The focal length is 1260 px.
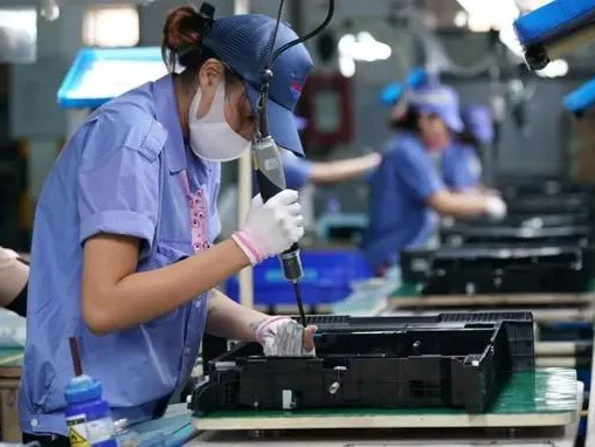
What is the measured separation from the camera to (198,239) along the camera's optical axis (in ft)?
9.13

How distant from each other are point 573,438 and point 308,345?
0.61 metres

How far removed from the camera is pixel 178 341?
271cm

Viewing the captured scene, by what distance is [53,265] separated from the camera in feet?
8.52

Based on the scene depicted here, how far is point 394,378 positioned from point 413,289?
9.90 feet

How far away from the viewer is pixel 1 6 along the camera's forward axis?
153 inches

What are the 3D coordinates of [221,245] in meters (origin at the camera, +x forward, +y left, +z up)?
(2.47, 0.15, -0.04)

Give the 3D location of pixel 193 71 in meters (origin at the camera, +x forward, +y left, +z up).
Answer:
(2.73, 0.22, 0.33)

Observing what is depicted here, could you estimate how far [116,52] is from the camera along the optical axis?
13.4ft

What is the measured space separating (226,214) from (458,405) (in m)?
5.23

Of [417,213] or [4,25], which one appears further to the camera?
[417,213]

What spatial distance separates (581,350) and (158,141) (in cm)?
197

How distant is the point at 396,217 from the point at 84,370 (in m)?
5.28

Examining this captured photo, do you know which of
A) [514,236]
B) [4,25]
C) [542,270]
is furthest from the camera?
[514,236]

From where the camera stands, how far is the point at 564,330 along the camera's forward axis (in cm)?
490

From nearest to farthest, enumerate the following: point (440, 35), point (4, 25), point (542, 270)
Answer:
point (4, 25) → point (542, 270) → point (440, 35)

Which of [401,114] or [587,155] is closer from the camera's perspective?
[401,114]

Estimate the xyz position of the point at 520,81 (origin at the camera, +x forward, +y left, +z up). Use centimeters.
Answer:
(976, -174, 111)

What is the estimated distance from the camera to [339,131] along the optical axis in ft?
36.0

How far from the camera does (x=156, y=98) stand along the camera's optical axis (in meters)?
2.72

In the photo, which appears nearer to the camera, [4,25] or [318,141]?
[4,25]

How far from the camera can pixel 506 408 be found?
2440 mm

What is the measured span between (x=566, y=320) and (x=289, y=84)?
246 cm
